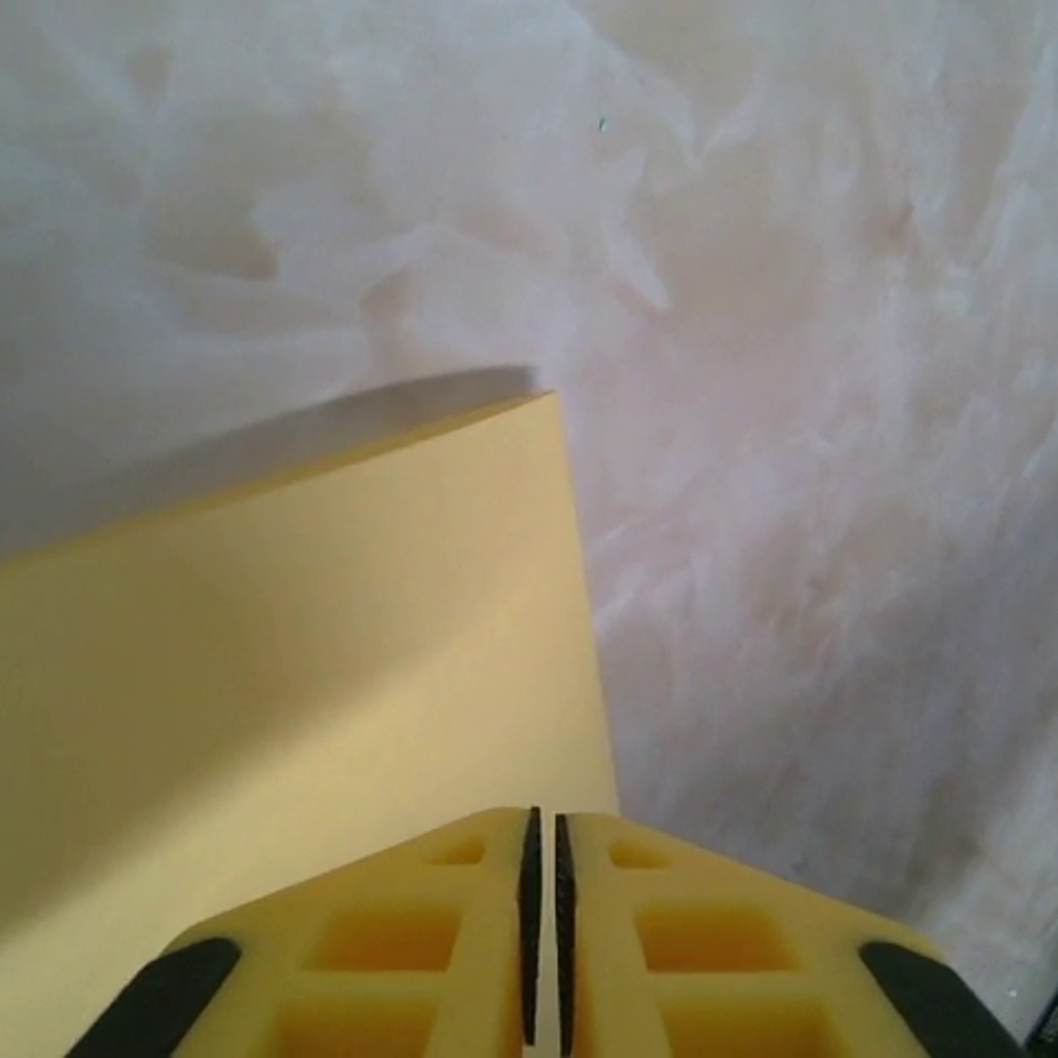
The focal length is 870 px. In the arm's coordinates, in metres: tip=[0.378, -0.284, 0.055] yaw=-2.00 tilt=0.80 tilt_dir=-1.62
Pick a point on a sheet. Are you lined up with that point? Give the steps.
Sheet: at (250, 706)
Where the gripper would land, going straight down: (374, 752)
Offset right in the picture ≈ -0.017 m
Offset up in the picture ≈ 0.012 m
Picture right, in the arm's axes = (cos(yaw), sin(yaw)) = (cos(-2.00), sin(-2.00)) = (-0.416, -0.909)
Picture up, in the arm's axes = (-sin(yaw), cos(yaw)) = (0.909, -0.416)
Move = offset right × picture right + offset up × picture up = -0.017 × (-0.416, -0.909) + 0.012 × (0.909, -0.416) = (0.018, 0.010) m
New position = tip + move = (0.378, -0.284) + (0.018, 0.010) = (0.396, -0.274) m
Length of the move = √(0.018² + 0.010²) = 0.021 m
Lined up (within 0.02 m)? 0.021 ≥ 0.02, so no
